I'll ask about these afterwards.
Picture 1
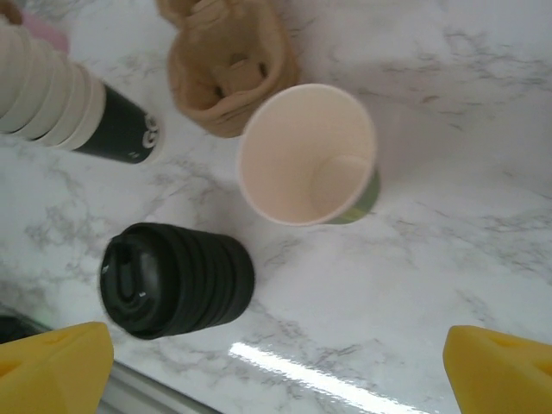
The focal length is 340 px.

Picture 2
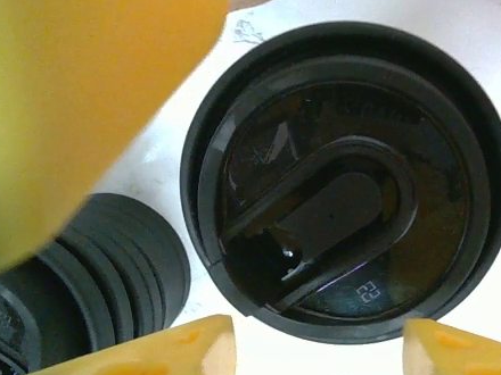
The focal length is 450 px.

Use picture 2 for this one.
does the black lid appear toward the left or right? Right
